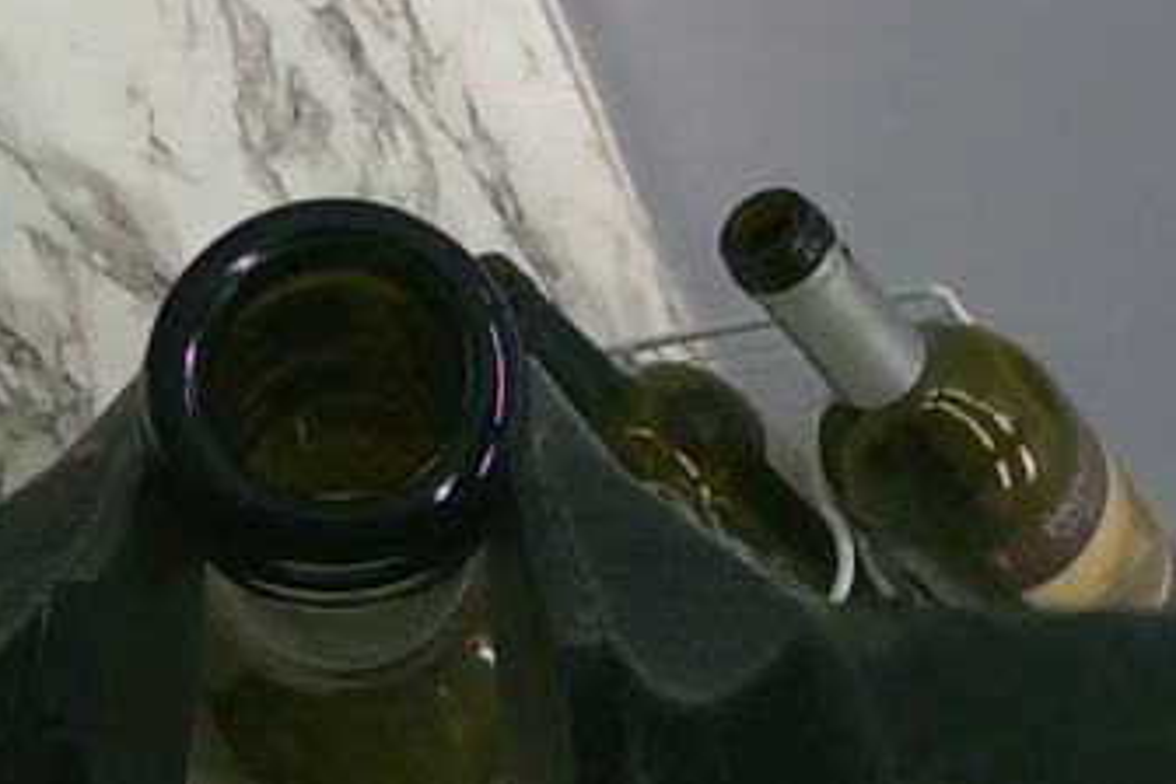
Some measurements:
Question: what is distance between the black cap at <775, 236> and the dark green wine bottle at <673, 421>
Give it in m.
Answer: 0.115 m

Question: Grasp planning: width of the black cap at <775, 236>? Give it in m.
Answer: 0.028 m

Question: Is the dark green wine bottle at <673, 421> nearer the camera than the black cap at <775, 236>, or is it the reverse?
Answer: the black cap

